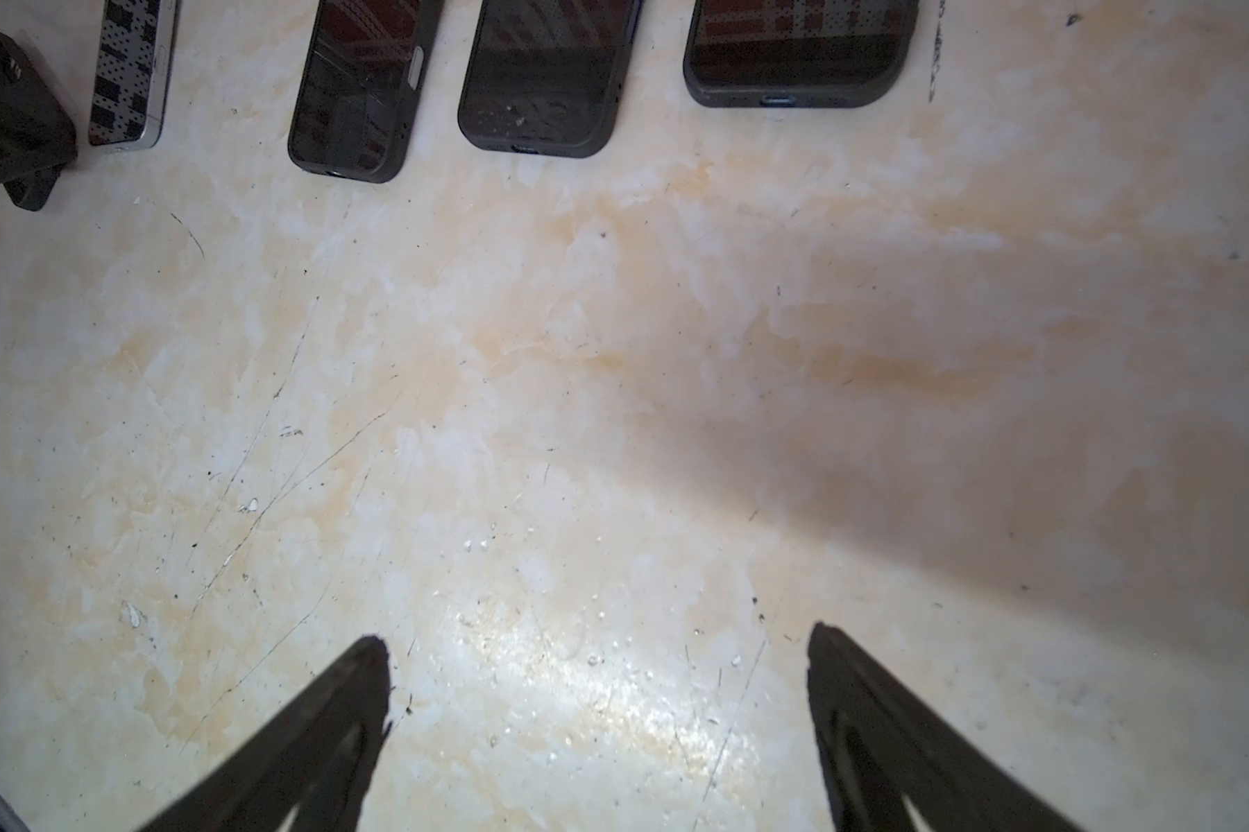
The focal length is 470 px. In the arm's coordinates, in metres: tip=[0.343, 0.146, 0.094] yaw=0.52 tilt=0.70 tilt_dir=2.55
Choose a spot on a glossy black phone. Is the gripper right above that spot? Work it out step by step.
Glossy black phone: pixel (771, 53)
Where the gripper would land: (670, 587)
Offset right in the image ≈ 0.044 m
Offset up in the image ≈ 0.175 m
Image right, in the arm's axes = (cos(yaw), sin(yaw)) = (cos(0.52), sin(0.52)) = (0.868, 0.497)
Image up, in the arm's axes = (-sin(yaw), cos(yaw)) = (-0.497, 0.868)
Move = offset right * image right + offset up * image up = 0.044 * (0.868, 0.497) + 0.175 * (-0.497, 0.868) = (-0.049, 0.174) m
New position = tip + move = (0.343, 0.146) + (-0.049, 0.174) = (0.294, 0.320) m
Distance to move = sqrt((-0.049)^2 + 0.174^2) = 0.181 m
Lined up (within 0.02 m)? 0.181 >= 0.02, so no
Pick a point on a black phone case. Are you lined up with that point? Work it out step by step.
Black phone case: pixel (711, 93)
Where the gripper would land: (670, 587)
Offset right in the image ≈ 0.023 m
Offset up in the image ≈ 0.168 m
Image right, in the arm's axes = (cos(yaw), sin(yaw)) = (cos(0.52), sin(0.52)) = (0.868, 0.497)
Image up, in the arm's axes = (-sin(yaw), cos(yaw)) = (-0.497, 0.868)
Move = offset right * image right + offset up * image up = 0.023 * (0.868, 0.497) + 0.168 * (-0.497, 0.868) = (-0.064, 0.157) m
New position = tip + move = (0.343, 0.146) + (-0.064, 0.157) = (0.279, 0.303) m
Distance to move = sqrt((-0.064)^2 + 0.157^2) = 0.170 m
Lined up (within 0.02 m)? 0.170 >= 0.02, so no
